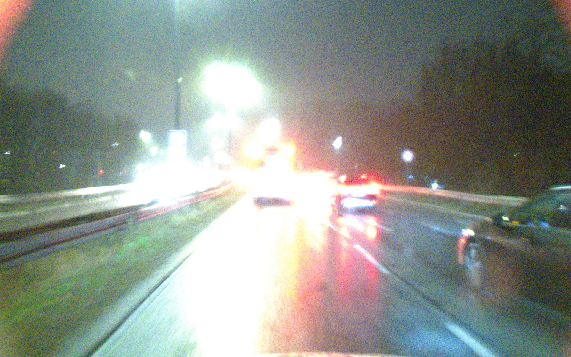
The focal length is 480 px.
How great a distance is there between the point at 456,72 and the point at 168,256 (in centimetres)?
5562

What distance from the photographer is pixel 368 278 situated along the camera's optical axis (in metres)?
7.48

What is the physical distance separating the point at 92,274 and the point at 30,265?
1135mm

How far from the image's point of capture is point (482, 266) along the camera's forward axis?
6.67 meters

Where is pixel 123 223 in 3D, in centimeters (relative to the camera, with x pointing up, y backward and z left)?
(-91, -954, 330)

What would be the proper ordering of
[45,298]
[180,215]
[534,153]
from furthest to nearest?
[534,153]
[180,215]
[45,298]

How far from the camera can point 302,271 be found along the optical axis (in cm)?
800

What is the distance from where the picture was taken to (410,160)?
33.2 metres

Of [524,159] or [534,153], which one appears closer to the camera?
[534,153]

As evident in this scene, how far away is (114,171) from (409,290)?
2149 inches

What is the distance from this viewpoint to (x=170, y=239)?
1146 cm

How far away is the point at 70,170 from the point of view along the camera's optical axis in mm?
39898

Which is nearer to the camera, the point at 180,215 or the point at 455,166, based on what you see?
the point at 180,215

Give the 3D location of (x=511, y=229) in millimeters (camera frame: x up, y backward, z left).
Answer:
(-632, -5938, -2737)

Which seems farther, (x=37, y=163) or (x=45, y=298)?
(x=37, y=163)

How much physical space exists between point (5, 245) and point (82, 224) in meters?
2.44

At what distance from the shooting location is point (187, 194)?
63.9ft

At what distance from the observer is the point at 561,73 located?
21.5m

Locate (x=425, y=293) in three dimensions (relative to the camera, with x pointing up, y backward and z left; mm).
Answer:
(-1551, -6628, -1867)

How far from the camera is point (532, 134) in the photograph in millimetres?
26300

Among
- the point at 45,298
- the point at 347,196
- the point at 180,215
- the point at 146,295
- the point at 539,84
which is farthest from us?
the point at 539,84

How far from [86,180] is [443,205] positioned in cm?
2848

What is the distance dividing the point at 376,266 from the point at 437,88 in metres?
56.1
